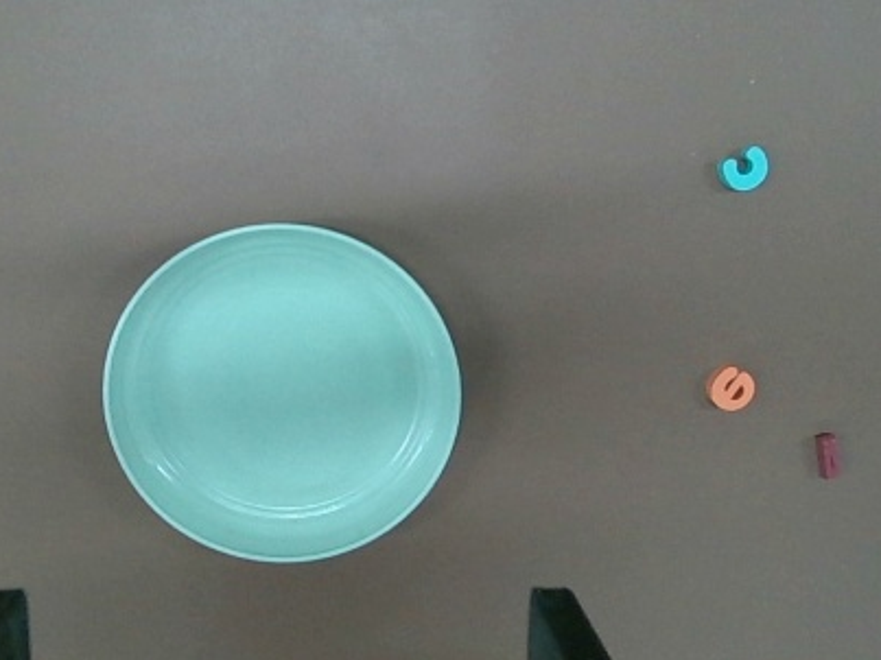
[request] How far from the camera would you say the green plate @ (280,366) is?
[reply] Looks like 487 mm.
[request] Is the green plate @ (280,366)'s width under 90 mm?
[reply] No
